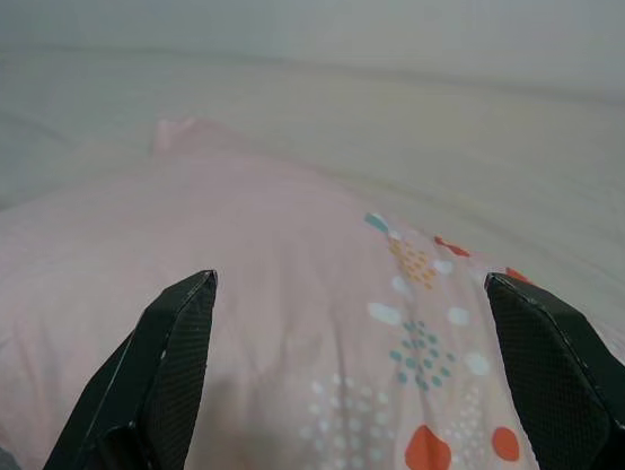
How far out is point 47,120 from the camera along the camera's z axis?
0.791 metres

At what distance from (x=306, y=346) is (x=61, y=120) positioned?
710 millimetres

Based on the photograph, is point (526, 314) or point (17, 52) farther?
point (17, 52)

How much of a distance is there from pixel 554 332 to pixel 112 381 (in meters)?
0.077

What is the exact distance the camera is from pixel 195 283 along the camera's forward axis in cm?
10.6

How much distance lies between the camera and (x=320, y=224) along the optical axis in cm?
36.8

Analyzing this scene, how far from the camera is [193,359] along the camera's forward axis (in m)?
0.095

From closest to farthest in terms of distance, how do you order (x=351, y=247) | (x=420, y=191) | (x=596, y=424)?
(x=596, y=424), (x=351, y=247), (x=420, y=191)

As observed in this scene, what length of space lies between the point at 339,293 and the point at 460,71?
684 millimetres

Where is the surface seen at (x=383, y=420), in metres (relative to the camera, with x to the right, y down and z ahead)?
(0.042, 0.111, 0.278)

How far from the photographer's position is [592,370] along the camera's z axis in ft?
0.247

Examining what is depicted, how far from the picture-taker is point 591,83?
0.842 m

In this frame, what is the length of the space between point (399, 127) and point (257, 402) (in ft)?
2.033

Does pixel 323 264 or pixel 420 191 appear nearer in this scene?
pixel 323 264

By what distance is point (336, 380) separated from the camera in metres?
0.281

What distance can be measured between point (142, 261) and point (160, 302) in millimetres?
187

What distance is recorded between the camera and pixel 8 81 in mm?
846

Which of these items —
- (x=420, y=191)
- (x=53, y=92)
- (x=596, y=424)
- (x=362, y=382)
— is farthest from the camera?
(x=53, y=92)

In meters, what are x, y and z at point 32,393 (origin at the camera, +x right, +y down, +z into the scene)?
(-0.139, 0.079, 0.232)

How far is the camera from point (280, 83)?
832 mm

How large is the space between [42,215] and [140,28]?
0.706 m

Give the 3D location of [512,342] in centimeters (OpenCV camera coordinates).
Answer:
(4.4, 2.4, 10.2)
